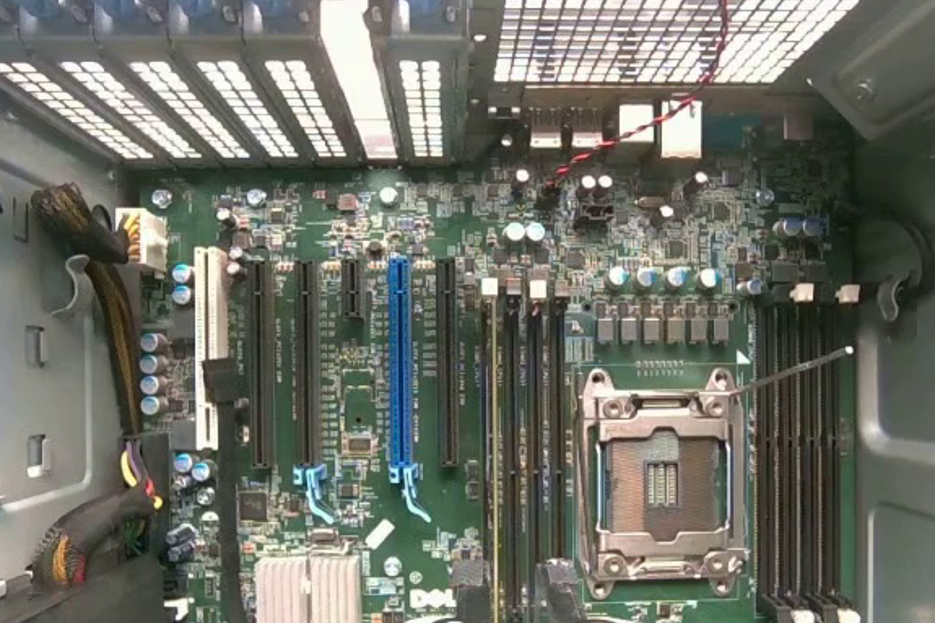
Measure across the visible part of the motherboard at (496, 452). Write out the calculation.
True size ≈ 30.4 cm
Opposite edges: (174, 479), (853, 423)
Apparent size = √((853 - 174)² + (479 - 423)²) = 681 px
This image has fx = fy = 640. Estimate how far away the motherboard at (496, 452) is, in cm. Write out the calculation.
Depth = focal length × true size / apparent size = 640 × 30.4 / 681 = 28.6 cm
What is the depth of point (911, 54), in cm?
20.1
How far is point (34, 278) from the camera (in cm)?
22.3
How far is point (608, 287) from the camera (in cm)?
28.7
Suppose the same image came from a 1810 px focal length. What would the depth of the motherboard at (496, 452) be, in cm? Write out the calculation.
Depth = focal length × true size / apparent size = 1810 × 30.4 / 681 = 80.8 cm
